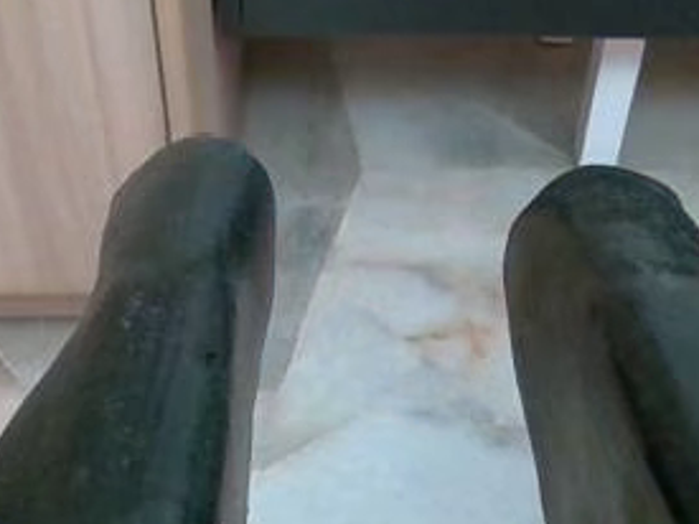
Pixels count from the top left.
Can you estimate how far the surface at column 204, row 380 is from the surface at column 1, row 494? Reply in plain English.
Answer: Close to 1.4 centimetres.
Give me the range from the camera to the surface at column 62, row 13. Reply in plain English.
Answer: The depth is 61.8 centimetres.
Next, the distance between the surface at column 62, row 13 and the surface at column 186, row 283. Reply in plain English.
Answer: About 58.7 centimetres, straight-line.
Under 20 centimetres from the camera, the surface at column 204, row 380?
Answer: Yes
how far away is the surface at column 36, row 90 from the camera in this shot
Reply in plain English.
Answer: The camera is 65.9 centimetres from the surface at column 36, row 90.
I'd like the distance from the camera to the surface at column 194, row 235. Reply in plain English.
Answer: Maybe 8.4 centimetres.
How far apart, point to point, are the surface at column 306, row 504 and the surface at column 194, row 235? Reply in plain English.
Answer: 72.2 centimetres or so.
